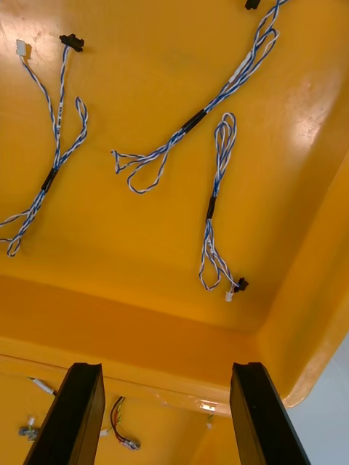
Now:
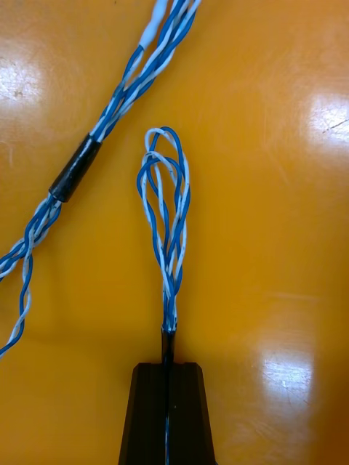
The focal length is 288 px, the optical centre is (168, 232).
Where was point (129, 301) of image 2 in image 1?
[198, 181]
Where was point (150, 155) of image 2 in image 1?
[222, 122]
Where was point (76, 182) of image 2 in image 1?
[192, 127]
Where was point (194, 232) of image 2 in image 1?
[230, 156]
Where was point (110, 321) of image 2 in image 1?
[187, 189]
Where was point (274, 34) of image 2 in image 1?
[275, 87]
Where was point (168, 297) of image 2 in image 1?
[217, 180]
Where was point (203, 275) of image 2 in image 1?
[230, 175]
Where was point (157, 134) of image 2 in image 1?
[227, 115]
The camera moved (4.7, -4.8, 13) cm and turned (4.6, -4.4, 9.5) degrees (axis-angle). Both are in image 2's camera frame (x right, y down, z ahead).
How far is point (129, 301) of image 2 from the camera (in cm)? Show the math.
Match in image 1: (198, 181)
Lens distortion: small
Without the rotation = (198, 181) rotated by (-4.6, 4.4, -9.5) degrees = (213, 198)
Shift in y = 198 − 301 = -103 px
Pixels from centre = 198 − 232 = -34 px
Depth = (focal length × move down − pixels from centre × move ahead) ÷ shift = (288 × (-4.8) − (-34) × 13) ÷ (-103) = (-1382.4 − (-442)) ÷ (-103) = -940.4 ÷ (-103) = 9.1 cm
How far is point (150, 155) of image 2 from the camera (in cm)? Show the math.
Match in image 1: (222, 122)
Lens distortion: small
Without the rotation = (222, 122) rotated by (-4.6, 4.4, -9.5) degrees = (226, 137)
Shift in x = 226 − 150 = 76 px
Pixels from centre = 226 − 168 = 58 px
Depth = (focal length × move right − pixels from centre × move ahead) ÷ shift = (288 × 4.7 − 58 × 13) ÷ 76 = (1353.6 − 754) ÷ 76 = 599.6 ÷ 76 = 7.9 cm
